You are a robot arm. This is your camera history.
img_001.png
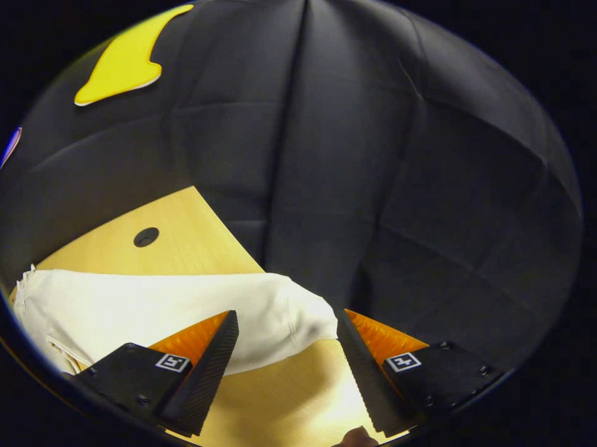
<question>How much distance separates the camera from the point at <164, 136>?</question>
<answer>About 30.3 centimeters.</answer>
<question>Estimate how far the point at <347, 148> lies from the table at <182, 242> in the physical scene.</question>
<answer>Straight line: 36.9 centimeters.</answer>
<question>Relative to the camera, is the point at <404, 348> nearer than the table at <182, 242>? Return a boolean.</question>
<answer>true</answer>
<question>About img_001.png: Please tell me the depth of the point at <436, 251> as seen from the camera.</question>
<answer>37.8 centimeters.</answer>
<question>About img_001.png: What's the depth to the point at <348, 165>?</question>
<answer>I'd say 40.7 centimeters.</answer>
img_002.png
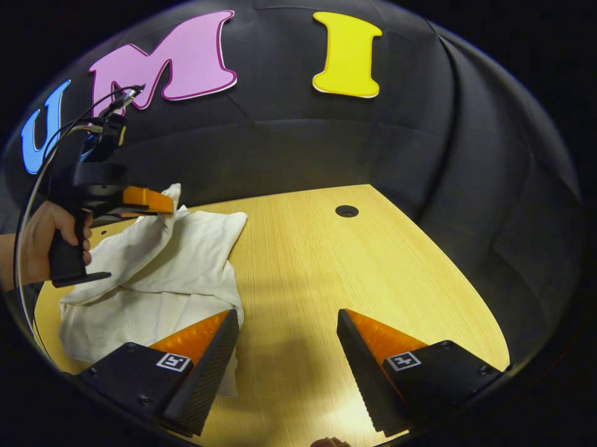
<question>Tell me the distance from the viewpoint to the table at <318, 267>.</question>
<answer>31.7 centimeters.</answer>
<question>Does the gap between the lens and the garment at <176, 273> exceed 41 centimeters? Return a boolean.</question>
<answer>false</answer>
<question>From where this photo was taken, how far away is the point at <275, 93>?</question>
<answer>The point at <275, 93> sits about 32.5 centimeters away.</answer>
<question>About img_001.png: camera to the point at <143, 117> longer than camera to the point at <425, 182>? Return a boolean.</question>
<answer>false</answer>
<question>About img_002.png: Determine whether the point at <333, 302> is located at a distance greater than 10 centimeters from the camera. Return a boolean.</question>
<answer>true</answer>
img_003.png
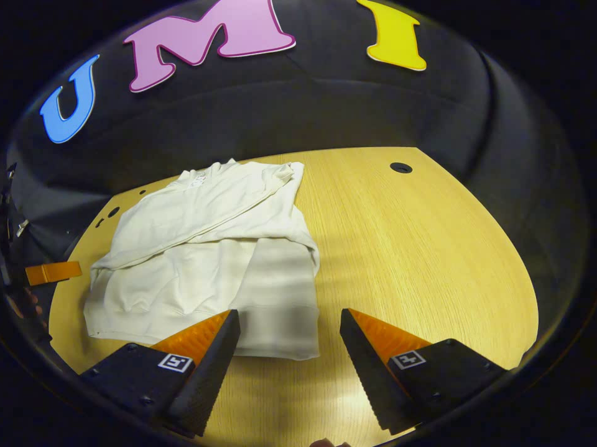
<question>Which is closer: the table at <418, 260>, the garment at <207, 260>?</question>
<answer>It looks like the table is nearer.</answer>
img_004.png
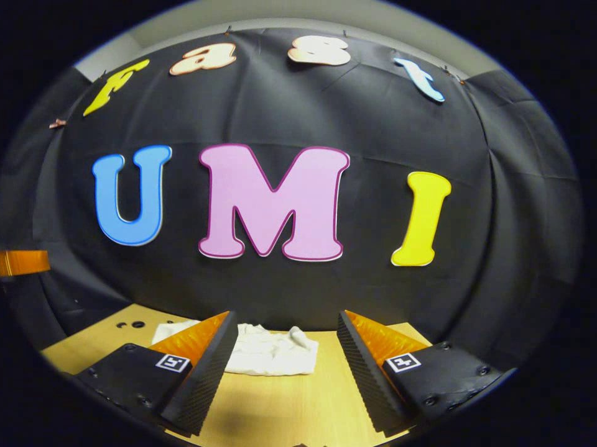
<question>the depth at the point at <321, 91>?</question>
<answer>Depth: 43.0 centimeters.</answer>
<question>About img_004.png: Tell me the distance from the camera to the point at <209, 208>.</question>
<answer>I'd say 45.7 centimeters.</answer>
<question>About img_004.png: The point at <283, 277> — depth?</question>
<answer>Close to 51.5 centimeters.</answer>
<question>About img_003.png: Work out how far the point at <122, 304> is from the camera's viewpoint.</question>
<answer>I'd say 20.7 centimeters.</answer>
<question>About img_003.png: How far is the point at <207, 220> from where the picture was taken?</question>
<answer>It's about 34.1 centimeters away.</answer>
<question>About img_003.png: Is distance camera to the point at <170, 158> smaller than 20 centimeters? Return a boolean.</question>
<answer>false</answer>
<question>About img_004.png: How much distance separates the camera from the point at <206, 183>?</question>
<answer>Close to 45.4 centimeters.</answer>
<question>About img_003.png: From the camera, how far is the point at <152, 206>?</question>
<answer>Looks like 37.9 centimeters.</answer>
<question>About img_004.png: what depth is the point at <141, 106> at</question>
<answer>It's about 35.8 centimeters away.</answer>
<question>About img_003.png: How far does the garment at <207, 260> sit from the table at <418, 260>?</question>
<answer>Close to 31.6 centimeters.</answer>
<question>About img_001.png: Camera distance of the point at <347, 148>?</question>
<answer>About 38.6 centimeters from the camera.</answer>
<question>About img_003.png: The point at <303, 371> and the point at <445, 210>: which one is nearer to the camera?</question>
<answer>It's the point at <303, 371>.</answer>
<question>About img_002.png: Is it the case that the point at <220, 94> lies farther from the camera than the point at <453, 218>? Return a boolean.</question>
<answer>false</answer>
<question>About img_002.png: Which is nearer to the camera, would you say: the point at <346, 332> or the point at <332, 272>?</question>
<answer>The point at <346, 332>.</answer>
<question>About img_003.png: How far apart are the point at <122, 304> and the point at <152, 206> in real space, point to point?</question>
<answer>Approximately 27.1 centimeters.</answer>
